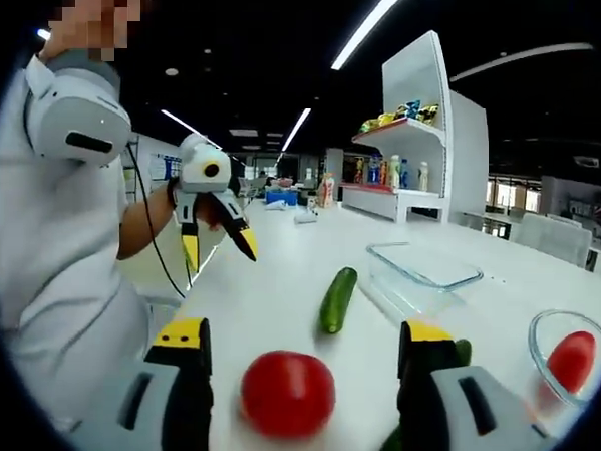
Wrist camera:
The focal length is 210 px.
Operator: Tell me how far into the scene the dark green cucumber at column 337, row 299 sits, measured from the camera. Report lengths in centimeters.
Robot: Maybe 23.7 centimeters.
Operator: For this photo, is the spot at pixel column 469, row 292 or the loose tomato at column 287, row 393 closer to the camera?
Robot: Should be the loose tomato at column 287, row 393.
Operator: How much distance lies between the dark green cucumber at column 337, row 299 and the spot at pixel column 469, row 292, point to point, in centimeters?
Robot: They're about 26.6 centimeters apart.
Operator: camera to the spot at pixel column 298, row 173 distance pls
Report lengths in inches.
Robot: The camera is 244.8 inches from the spot at pixel column 298, row 173.
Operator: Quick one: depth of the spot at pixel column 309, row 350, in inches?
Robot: 7.6 inches or so.
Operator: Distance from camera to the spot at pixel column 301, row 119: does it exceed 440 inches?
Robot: no
